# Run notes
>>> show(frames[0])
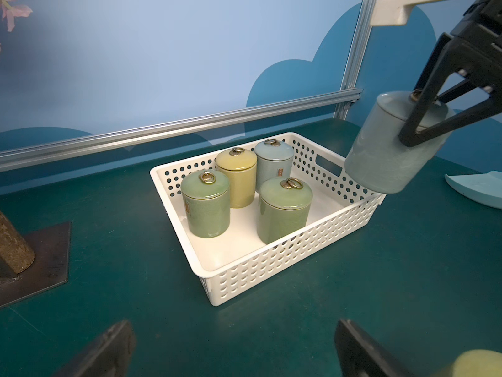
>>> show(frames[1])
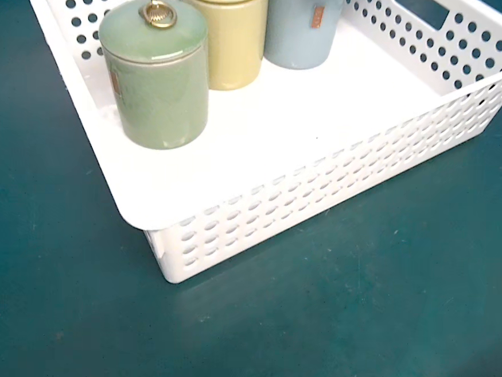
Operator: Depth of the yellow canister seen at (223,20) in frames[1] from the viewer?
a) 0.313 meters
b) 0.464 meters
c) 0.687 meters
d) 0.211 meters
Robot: a) 0.313 meters
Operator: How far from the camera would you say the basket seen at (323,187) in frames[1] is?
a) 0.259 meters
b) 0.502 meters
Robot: a) 0.259 meters
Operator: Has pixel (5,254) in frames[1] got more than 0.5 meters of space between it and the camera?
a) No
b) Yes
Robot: a) No
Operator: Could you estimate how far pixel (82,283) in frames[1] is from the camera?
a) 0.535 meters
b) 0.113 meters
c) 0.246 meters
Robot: c) 0.246 meters
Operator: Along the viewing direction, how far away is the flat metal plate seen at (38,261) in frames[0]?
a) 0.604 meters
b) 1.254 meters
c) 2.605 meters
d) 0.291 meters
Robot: d) 0.291 meters
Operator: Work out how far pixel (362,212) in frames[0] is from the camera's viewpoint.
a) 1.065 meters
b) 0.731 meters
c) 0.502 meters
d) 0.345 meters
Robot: d) 0.345 meters
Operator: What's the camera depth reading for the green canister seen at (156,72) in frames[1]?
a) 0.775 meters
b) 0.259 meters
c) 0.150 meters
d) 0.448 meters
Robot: b) 0.259 meters
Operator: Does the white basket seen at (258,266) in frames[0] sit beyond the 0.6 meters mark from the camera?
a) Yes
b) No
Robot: b) No
